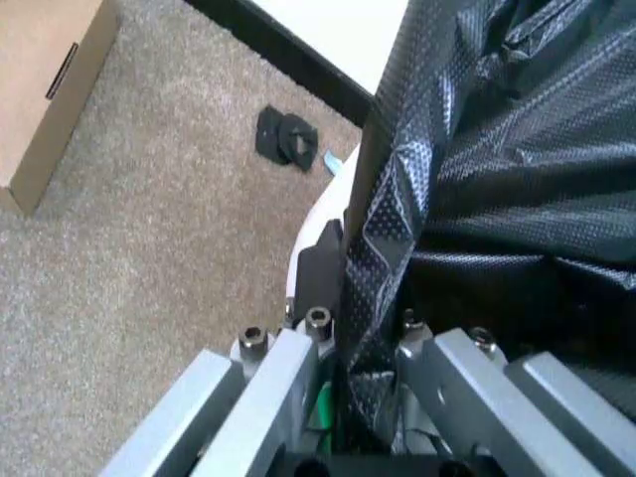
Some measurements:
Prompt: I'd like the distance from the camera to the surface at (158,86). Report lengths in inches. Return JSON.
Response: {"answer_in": 14.7}

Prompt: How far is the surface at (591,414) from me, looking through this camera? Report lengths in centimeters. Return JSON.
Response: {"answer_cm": 6.7}

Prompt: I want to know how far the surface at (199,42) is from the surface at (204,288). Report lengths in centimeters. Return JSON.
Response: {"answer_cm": 23.8}

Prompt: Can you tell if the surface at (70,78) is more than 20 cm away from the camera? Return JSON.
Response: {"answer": true}

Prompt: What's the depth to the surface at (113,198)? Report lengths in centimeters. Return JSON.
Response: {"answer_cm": 32.7}

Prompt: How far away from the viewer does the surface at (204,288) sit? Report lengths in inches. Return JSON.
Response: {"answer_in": 14.0}

